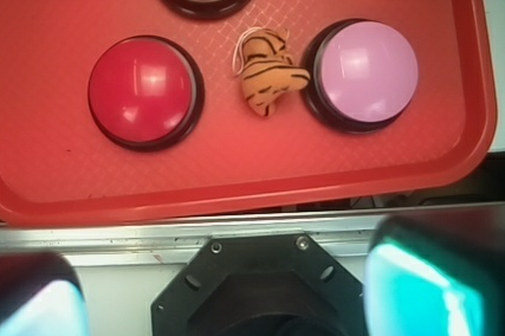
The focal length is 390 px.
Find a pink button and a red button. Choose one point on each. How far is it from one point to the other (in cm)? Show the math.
Pink button: pixel (363, 73), depth: about 28.0 cm
Red button: pixel (142, 90), depth: about 28.1 cm
Offset in the image plane: about 16.0 cm
Depth offset = 28.1 - 28.0 = 0.1 cm
Total distance = sqrt(offset in the image plane^2 + depth offset^2) = sqrt(16.0^2 + 0.1^2) = 16.0 cm
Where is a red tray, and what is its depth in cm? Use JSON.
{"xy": [13, 191], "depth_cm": 30.5}
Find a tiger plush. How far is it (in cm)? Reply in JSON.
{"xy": [267, 73], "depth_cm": 27.0}
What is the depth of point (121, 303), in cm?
29.9
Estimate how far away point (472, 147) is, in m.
0.306
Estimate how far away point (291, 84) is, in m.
0.269
